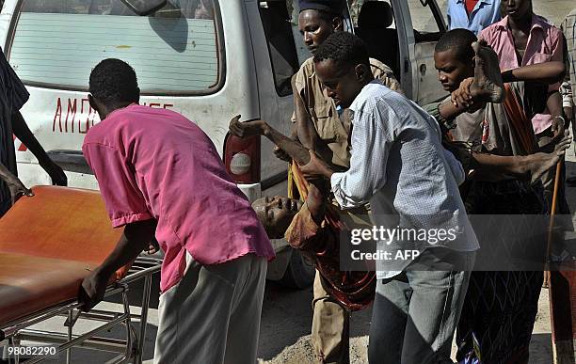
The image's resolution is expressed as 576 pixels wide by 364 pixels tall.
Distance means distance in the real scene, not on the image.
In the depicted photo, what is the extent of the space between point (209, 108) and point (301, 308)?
52.3 inches

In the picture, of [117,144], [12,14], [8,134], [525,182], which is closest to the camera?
[117,144]

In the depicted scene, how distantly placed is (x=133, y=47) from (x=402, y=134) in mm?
2328

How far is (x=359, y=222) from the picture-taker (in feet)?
12.7

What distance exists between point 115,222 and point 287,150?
2.89ft

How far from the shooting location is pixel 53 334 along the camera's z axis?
3.89 metres

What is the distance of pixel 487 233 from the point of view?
3.89 meters

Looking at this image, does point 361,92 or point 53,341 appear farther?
point 53,341

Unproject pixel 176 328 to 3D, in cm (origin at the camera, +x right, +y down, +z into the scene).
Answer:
(-36, 48, 301)

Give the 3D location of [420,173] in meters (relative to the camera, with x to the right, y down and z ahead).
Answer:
(0.45, -0.03, 3.15)

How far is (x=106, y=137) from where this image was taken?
294 cm

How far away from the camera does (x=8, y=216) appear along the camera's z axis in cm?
396

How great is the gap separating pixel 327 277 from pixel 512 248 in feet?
2.62

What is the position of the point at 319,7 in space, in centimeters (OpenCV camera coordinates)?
(15, -83, 441)

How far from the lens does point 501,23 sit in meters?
5.21

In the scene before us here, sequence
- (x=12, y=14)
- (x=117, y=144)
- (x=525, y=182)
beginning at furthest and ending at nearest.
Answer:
(x=12, y=14)
(x=525, y=182)
(x=117, y=144)

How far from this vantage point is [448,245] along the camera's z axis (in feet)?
10.6

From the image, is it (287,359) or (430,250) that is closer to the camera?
(430,250)

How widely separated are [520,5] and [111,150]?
3047mm

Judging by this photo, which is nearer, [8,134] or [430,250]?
[430,250]

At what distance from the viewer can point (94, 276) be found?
3.20 meters

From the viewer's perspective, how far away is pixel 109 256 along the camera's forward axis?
10.2 ft

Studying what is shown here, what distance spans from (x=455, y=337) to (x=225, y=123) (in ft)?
5.22
